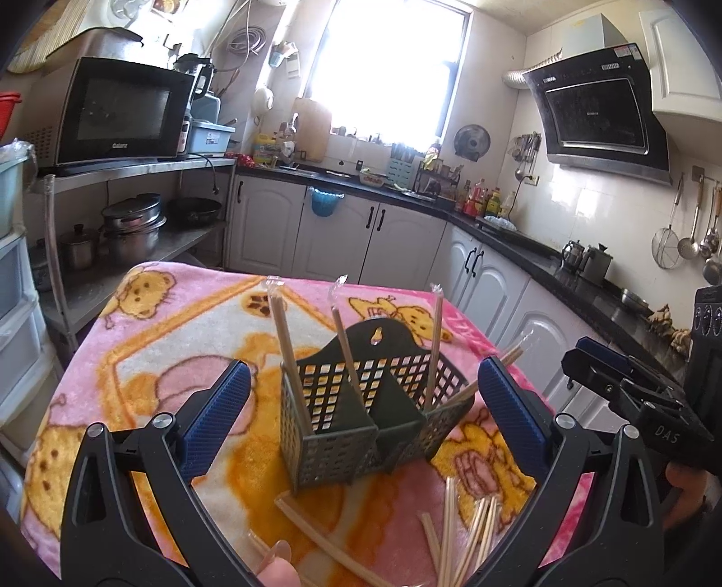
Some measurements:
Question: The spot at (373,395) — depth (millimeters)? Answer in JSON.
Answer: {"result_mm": 287}

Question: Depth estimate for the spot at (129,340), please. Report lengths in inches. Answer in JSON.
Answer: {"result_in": 12.1}

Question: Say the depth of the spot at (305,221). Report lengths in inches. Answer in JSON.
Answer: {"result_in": 59.1}

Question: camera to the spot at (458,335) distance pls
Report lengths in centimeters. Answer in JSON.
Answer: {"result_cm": 58.4}

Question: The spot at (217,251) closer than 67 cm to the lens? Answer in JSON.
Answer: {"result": false}

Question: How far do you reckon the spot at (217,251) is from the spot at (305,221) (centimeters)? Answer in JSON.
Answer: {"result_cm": 56.4}

